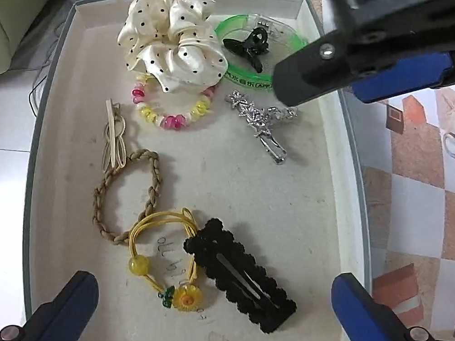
Does hugging the left side of the frame give less or more clearance from the cream-lined tray located at x=300, y=216 than hugging the right side?
more
Would the right arm have the shorter reach to the cream-lined tray located at x=300, y=216, if arms stood at the photo's left and right edges?
yes
